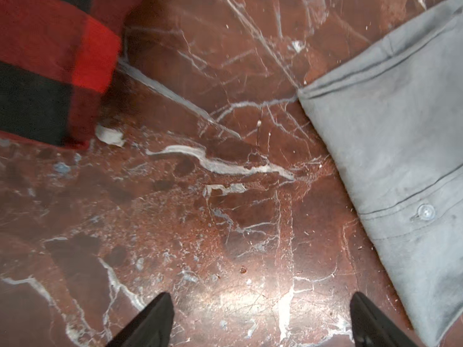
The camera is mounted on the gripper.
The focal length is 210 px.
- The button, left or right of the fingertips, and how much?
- 5.7 in to the right, roughly.
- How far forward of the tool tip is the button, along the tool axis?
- The button is 3.6 in ahead.
